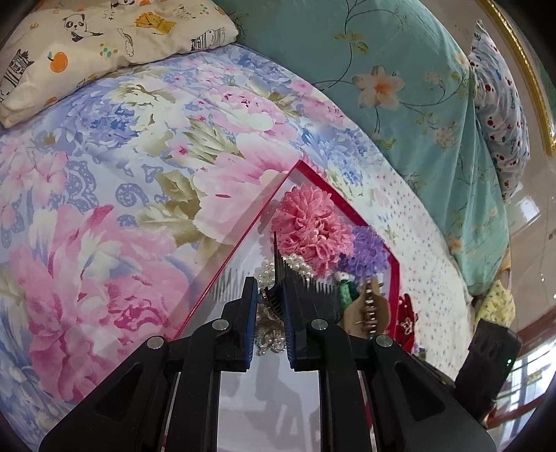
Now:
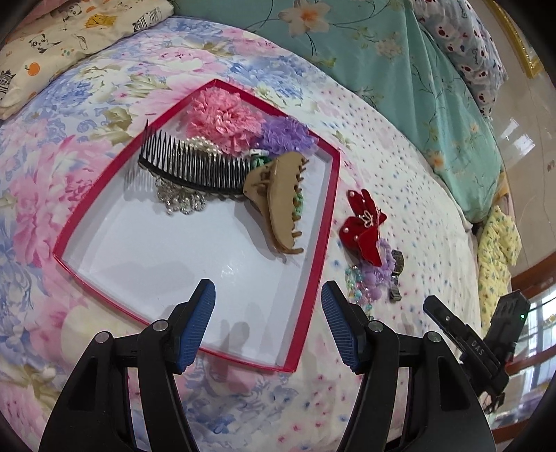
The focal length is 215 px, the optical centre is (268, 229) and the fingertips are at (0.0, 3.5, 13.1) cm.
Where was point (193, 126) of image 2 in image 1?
[289, 240]
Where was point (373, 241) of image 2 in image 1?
[411, 347]
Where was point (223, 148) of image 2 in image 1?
[313, 269]
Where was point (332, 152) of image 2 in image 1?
[393, 263]
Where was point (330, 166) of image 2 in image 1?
[390, 277]
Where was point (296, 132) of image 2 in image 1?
[375, 247]
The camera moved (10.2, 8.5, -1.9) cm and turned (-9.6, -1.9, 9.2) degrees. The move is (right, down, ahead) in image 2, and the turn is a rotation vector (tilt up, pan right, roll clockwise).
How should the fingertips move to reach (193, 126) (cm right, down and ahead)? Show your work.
Match in image 1: (289, 240)
Lens distortion: too large to triangulate
Estimated depth ≈ 19.6 cm
Right of the camera ≈ -7.7 cm
Down from the camera ≈ -10.7 cm
Offset = (right, down, depth) − fingertips = (-7.7, -10.7, 19.6) − (0.0, 3.5, 13.1) = (-7.7, -14.2, 6.5) cm
Would closing now pinch that exact spot? no
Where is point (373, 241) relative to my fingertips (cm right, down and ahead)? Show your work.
Match in image 1: (411, 347)
Lens distortion: too large to triangulate
Estimated depth ≈ 26.9 cm
Right of the camera ≈ 14.5 cm
Down from the camera ≈ 1.7 cm
Offset = (right, down, depth) − fingertips = (14.5, 1.7, 26.9) − (0.0, 3.5, 13.1) = (14.5, -1.8, 13.8) cm
Would closing now pinch that exact spot? no
